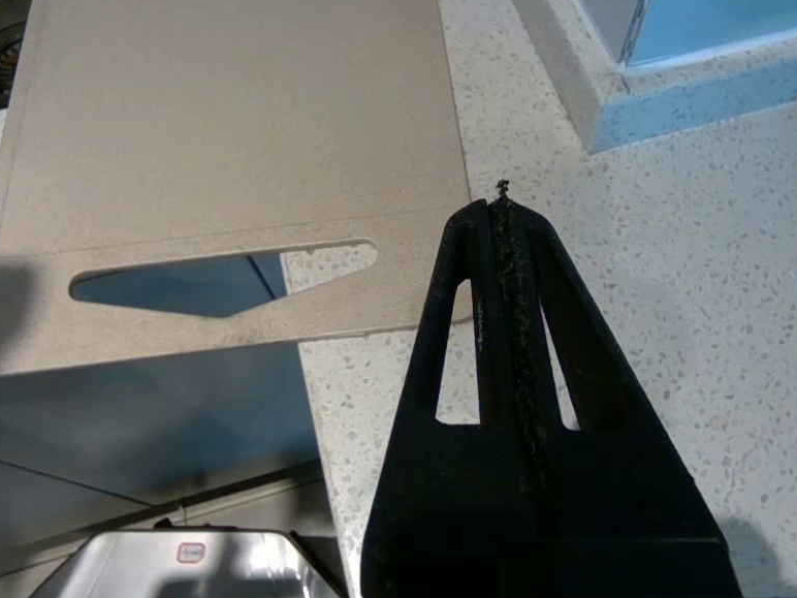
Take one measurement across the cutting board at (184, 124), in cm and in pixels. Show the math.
True size ≈ 23.1 cm
Opposite edges: (6, 124), (458, 124)
Size in the image = 458 − 6 = 452 px
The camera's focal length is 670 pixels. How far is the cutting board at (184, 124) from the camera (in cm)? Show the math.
Distance = focal length × true size / size in the image = 670 × 23.1 / 452 = 34.2 cm
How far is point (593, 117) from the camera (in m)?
0.324
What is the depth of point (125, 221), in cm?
31.1
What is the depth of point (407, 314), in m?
0.298
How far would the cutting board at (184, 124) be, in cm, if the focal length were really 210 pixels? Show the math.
Distance = focal length × true size / size in the image = 210 × 23.1 / 452 = 10.7 cm
